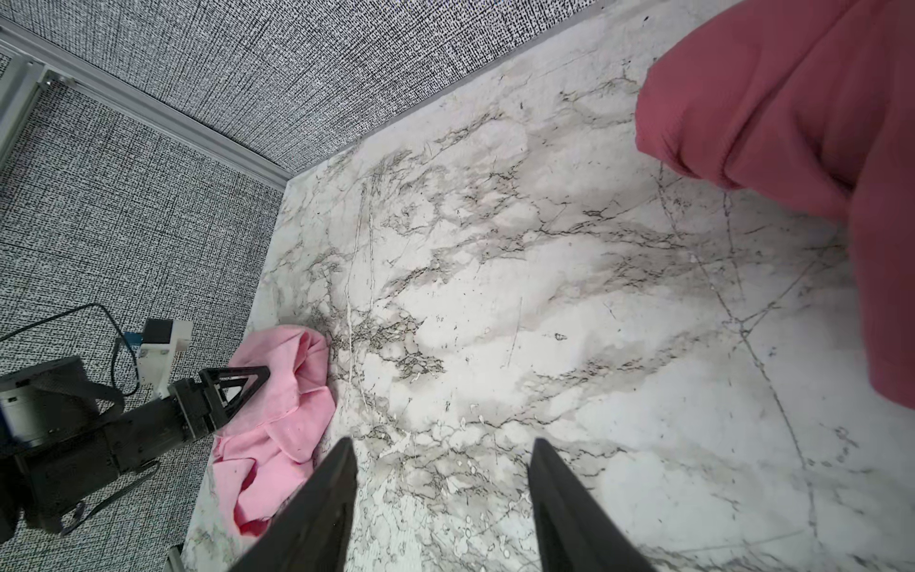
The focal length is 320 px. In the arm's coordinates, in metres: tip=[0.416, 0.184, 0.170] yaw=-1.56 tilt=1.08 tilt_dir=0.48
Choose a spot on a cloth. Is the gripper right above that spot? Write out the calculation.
Cloth: at (265, 444)
Spot straight below the gripper: (599, 444)
Offset right in the image ≈ -0.384 m
Offset up in the image ≈ -0.001 m
Image right, in the arm's axes = (cos(yaw), sin(yaw)) = (cos(-1.56), sin(-1.56)) = (0.011, -1.000)
Image up, in the arm's axes = (-sin(yaw), cos(yaw)) = (1.000, 0.011)
Move = offset right × image right + offset up × image up = -0.384 × (0.011, -1.000) + (-0.001) × (1.000, 0.011) = (-0.005, 0.384) m
New position = tip + move = (0.416, 0.184) + (-0.005, 0.384) = (0.411, 0.568) m
Distance to move = √((-0.005)² + 0.384²) = 0.384 m
Lined up (within 0.02 m)? 0.384 ≥ 0.02, so no
